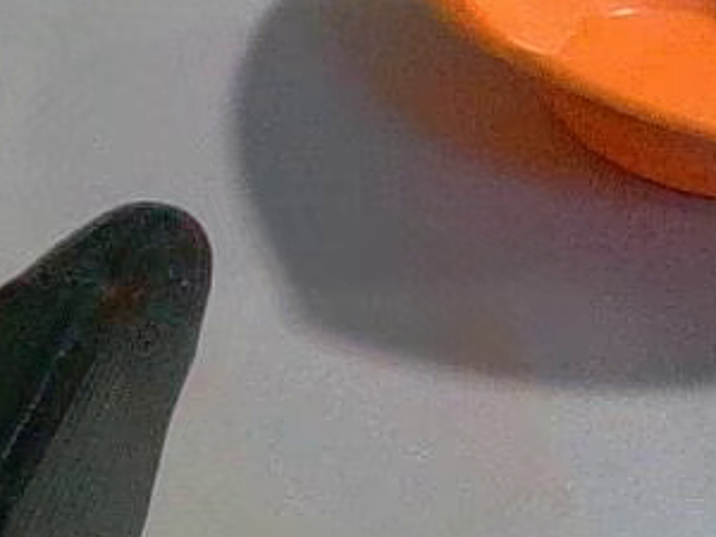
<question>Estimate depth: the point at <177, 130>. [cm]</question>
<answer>25.1</answer>
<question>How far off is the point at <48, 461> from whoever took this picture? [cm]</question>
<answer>6.7</answer>
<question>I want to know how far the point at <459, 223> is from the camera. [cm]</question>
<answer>22.5</answer>
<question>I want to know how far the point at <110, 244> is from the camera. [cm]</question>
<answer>8.5</answer>
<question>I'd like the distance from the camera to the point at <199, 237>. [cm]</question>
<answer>10.1</answer>
